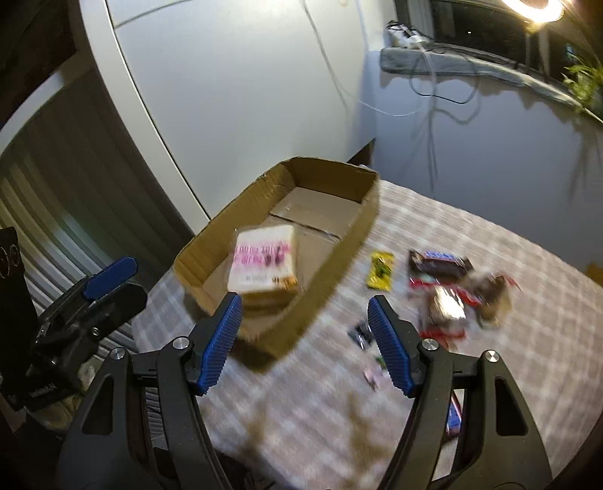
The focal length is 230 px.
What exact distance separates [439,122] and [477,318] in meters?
0.59

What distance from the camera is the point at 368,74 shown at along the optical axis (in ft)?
1.87

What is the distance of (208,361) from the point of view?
0.223 feet

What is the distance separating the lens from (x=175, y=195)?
0.33 metres

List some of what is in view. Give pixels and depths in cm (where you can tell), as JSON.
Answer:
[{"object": "wrapped bread", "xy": [264, 262], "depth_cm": 26.4}, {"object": "cardboard box", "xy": [351, 241], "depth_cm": 26.1}, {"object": "checked counter", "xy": [528, 339]}]

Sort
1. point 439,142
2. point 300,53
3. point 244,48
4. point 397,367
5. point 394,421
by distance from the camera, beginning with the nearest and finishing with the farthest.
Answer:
1. point 397,367
2. point 394,421
3. point 244,48
4. point 300,53
5. point 439,142

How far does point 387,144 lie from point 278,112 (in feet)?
1.56

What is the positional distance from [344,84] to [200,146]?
0.42m

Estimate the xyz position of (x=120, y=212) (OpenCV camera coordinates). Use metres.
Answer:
(-0.374, -0.052, 0.366)

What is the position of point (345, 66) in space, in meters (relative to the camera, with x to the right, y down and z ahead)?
(0.112, -0.458, 0.490)

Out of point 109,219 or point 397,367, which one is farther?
point 109,219

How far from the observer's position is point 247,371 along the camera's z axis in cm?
21.8

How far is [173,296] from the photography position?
309mm

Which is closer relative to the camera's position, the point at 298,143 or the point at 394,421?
the point at 394,421

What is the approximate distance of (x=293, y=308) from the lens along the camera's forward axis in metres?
0.20

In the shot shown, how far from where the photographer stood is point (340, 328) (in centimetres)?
23.3

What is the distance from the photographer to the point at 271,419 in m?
0.18

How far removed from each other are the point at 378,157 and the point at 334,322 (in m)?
0.73
